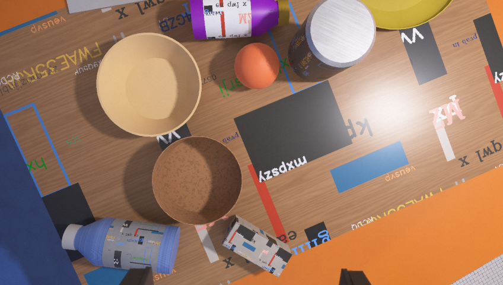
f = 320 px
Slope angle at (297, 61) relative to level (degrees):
90
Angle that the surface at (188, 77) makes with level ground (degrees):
60
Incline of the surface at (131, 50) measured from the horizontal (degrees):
61
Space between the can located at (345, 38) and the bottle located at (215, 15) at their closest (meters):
0.015
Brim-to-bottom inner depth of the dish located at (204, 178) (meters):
0.046
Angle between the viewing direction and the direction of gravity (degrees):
4
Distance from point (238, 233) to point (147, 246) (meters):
0.110
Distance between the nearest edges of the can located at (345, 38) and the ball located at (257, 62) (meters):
0.018
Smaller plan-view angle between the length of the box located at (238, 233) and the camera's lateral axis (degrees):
31
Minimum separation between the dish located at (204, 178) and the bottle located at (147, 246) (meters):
0.014
